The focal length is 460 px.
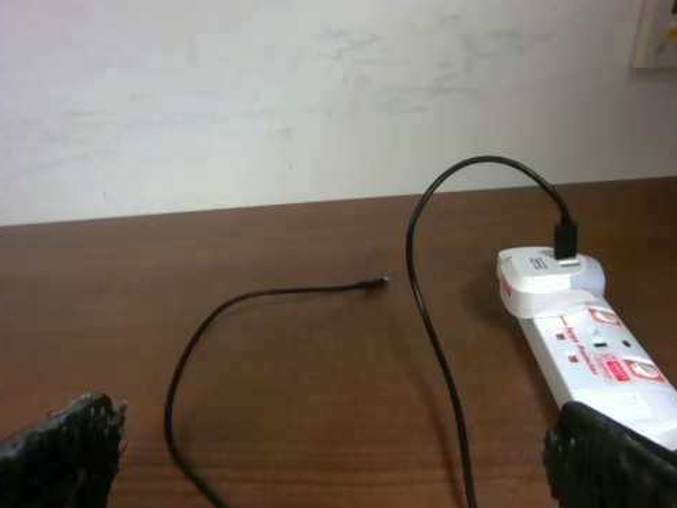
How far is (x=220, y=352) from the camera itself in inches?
14.94

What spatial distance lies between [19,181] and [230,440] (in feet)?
1.784

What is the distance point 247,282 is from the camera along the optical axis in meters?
0.468

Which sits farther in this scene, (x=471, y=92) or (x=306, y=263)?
(x=471, y=92)

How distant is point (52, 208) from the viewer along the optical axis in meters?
0.648

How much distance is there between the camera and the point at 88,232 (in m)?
0.617

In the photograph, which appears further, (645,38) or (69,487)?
(645,38)

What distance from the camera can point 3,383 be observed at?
0.370m

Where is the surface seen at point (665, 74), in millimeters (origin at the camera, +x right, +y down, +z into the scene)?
(386, -213, 535)

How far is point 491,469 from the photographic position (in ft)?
0.873

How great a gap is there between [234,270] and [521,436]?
323 millimetres

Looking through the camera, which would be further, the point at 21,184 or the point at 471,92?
the point at 21,184

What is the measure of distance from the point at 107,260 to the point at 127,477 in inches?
12.72

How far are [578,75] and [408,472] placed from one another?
0.499m

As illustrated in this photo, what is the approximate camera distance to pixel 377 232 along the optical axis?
1.768ft

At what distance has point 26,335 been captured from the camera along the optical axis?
0.426 metres

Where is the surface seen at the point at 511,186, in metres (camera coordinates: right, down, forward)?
(0.233, -0.090, 0.616)
